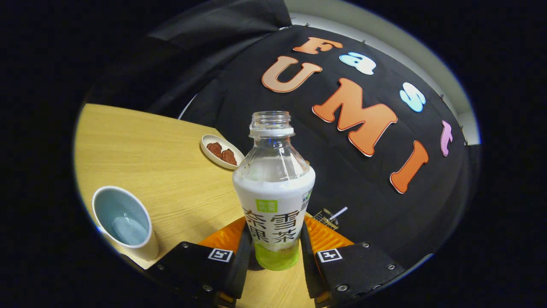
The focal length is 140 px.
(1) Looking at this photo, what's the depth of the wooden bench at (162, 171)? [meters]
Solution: Looks like 0.244 m.
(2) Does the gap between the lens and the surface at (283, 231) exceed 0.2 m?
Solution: no
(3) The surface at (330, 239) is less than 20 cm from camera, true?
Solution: yes
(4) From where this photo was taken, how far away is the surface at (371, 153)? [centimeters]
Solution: Its depth is about 47.9 cm.
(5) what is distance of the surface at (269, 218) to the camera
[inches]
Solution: About 3.5 in.
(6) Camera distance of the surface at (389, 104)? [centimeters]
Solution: The depth is 45.1 cm.
